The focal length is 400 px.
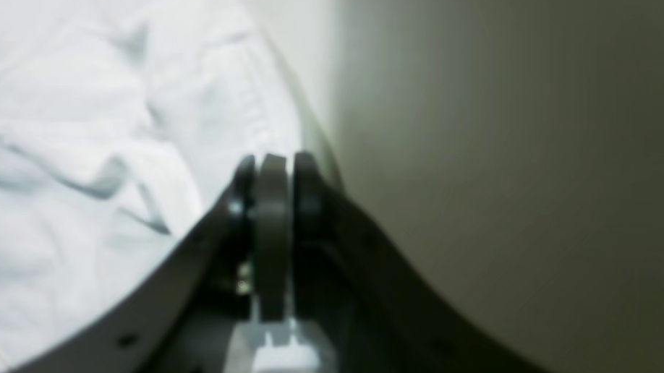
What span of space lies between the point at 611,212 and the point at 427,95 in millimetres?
63

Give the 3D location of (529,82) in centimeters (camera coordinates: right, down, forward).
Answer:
(6.0, -3.2, 13.2)

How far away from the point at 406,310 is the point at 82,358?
0.161 feet

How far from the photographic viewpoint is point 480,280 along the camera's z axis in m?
0.13

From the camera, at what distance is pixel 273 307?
3.75 inches

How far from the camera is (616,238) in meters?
0.12

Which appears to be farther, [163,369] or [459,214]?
[459,214]

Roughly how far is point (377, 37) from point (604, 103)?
0.07 metres

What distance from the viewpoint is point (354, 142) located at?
0.14 meters

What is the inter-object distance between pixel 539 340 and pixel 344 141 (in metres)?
0.09

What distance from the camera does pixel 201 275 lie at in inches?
2.79

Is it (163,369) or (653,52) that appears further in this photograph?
(653,52)

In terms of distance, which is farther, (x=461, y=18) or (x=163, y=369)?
(x=461, y=18)

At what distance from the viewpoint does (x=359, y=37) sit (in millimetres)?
147

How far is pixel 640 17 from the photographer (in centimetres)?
12.5

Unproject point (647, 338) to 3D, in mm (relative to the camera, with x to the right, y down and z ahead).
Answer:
(86, 42, 118)

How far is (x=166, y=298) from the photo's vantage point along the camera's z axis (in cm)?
6.4

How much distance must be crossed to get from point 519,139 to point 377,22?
0.06m

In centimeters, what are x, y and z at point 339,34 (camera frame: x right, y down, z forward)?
(0.2, -5.6, 14.9)

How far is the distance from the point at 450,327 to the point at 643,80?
10.5 centimetres

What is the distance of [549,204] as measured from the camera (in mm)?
127
